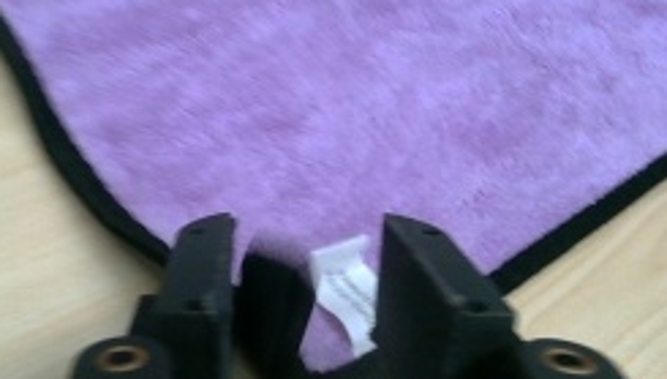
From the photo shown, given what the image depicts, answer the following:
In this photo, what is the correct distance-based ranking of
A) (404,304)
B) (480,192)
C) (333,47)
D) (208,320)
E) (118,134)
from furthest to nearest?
(333,47) > (480,192) > (118,134) > (404,304) > (208,320)

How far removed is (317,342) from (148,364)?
92 millimetres

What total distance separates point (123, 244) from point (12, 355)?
4.0 cm

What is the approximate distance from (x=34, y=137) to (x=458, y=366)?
139 mm

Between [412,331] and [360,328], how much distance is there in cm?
7.1

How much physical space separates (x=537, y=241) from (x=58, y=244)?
0.15 metres

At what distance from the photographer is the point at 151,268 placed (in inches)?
5.96

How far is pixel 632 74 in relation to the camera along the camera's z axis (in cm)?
27.6

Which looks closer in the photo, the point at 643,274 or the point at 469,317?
the point at 469,317

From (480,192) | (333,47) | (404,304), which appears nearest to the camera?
(404,304)

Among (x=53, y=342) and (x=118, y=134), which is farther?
(x=118, y=134)

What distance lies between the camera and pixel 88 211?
0.15m

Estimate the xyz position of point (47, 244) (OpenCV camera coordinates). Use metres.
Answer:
(-0.075, 0.014, 0.146)

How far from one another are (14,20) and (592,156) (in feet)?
0.69

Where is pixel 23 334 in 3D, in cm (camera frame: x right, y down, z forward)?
(-7.4, 3.4, 13.0)

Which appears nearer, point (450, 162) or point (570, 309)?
point (570, 309)

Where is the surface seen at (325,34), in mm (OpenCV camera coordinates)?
(-4, -59, 232)

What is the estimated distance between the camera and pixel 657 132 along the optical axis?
0.844ft

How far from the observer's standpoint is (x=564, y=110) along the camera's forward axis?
0.25 meters

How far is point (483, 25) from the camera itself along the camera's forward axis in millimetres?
266

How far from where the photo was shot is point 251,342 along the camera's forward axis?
0.12 m

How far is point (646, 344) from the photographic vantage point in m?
0.19

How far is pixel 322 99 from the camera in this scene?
0.21 m
